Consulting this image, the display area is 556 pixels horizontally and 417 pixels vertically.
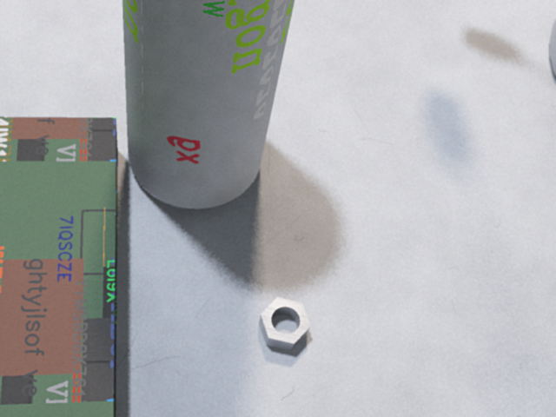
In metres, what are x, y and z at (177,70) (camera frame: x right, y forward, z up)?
(-0.030, 0.282, 0.042)

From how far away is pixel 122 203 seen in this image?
1.184 ft

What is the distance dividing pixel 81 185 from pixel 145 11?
0.089 m

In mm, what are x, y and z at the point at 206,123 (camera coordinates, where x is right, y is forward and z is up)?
(-23, 306, 28)

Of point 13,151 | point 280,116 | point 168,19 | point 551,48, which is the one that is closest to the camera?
point 168,19

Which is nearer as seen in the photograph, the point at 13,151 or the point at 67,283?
the point at 67,283

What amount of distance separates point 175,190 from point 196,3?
10.7 centimetres

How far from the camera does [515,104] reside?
1.334ft

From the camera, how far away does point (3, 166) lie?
1.097ft

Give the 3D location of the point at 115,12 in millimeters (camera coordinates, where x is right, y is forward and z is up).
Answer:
(-70, 403, 85)

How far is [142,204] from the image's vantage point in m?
0.362

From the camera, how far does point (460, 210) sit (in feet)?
1.241

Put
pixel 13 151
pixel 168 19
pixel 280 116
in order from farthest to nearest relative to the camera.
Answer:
1. pixel 280 116
2. pixel 13 151
3. pixel 168 19

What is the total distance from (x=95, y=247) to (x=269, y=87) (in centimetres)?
8.2

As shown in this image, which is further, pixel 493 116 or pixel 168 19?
pixel 493 116

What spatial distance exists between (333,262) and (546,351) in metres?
0.087

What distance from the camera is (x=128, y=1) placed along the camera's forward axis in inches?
10.80

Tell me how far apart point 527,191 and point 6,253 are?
0.684 ft

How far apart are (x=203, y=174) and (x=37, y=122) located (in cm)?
6.6

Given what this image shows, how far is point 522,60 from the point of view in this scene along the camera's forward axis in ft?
1.374

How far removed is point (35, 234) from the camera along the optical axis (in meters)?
0.324

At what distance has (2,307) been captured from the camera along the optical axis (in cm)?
31.0

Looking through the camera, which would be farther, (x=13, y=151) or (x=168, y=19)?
(x=13, y=151)
